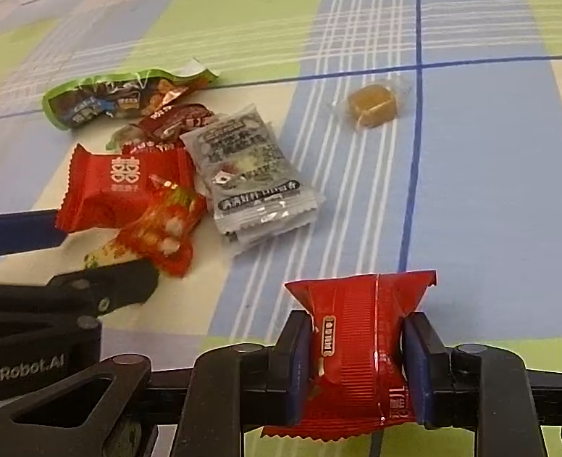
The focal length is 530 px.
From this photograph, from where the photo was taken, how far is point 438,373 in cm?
9.8

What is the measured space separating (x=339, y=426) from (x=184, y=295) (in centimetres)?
11.8

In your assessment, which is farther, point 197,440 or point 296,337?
point 296,337

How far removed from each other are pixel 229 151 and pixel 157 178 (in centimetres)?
3.7

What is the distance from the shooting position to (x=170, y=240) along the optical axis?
23.5 cm

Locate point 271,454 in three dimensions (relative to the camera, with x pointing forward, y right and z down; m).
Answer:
(0.174, -0.005, 0.077)

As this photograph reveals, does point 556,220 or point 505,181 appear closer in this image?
point 556,220

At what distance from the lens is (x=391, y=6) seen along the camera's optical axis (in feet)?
1.151

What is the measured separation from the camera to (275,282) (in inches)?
8.79

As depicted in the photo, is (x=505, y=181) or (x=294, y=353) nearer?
(x=294, y=353)

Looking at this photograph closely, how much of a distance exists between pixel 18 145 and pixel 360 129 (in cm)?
25.0

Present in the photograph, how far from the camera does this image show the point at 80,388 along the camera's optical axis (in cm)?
8.8

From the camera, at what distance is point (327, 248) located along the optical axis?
0.746 ft

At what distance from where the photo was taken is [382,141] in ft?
0.868

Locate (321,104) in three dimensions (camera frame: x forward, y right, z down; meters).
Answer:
(0.297, 0.022, -0.069)

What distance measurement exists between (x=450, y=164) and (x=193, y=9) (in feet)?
0.966

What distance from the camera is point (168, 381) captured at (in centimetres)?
9.4

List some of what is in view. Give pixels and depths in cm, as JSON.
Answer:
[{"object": "red snack packet", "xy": [359, 347], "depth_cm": 13.4}]
